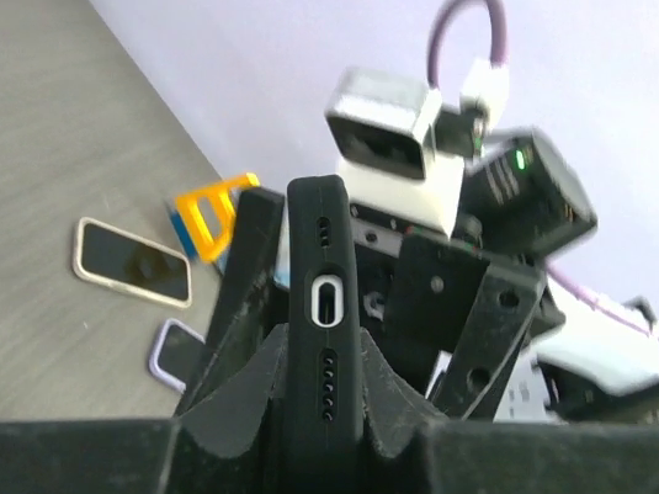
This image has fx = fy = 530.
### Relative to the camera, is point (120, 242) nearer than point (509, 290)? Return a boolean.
false

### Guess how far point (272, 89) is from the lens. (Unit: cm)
81.8

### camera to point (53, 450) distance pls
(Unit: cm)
3.3

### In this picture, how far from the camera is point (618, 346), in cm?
43.0

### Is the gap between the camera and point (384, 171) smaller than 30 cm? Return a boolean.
true

